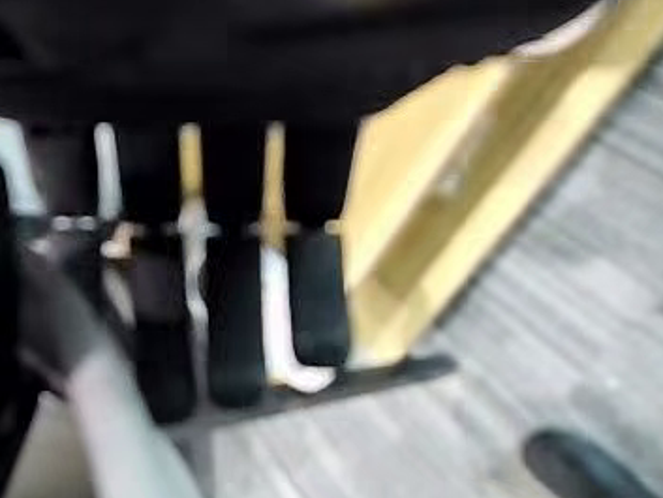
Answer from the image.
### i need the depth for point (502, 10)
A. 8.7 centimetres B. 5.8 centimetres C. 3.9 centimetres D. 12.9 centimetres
B

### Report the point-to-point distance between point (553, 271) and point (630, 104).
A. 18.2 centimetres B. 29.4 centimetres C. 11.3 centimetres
A

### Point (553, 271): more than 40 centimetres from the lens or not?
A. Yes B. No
A

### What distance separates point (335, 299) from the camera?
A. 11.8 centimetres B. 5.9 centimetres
A

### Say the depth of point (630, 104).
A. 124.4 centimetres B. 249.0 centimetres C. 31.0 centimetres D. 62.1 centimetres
D

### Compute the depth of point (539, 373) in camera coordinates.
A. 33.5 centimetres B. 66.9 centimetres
B

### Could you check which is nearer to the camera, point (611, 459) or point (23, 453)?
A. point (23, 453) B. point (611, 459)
A

